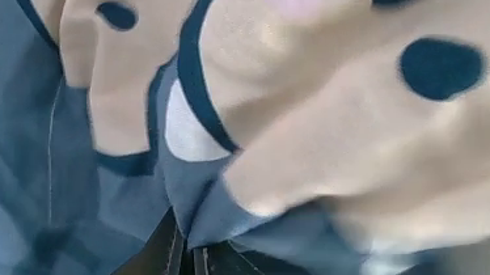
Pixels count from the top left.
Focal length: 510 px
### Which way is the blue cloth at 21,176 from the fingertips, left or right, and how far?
Left: 5.8 centimeters.

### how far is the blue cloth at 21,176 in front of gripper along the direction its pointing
3.1 centimeters.

